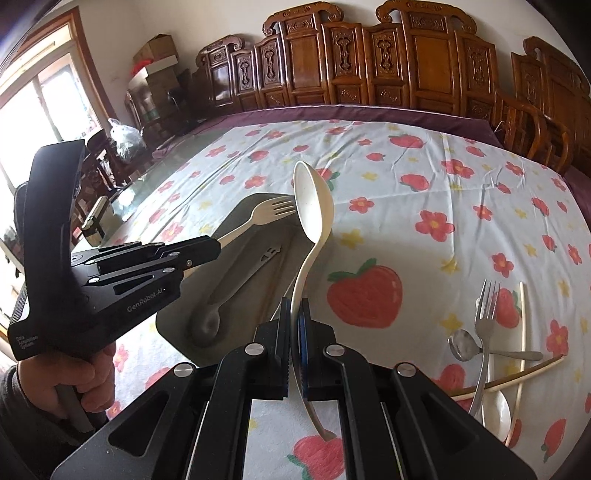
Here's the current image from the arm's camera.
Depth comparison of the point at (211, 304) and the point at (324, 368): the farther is the point at (211, 304).
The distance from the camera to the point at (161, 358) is 0.219 meters.
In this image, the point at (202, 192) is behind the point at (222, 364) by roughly 0.379 meters.
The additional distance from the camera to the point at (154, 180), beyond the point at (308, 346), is 0.534 meters.
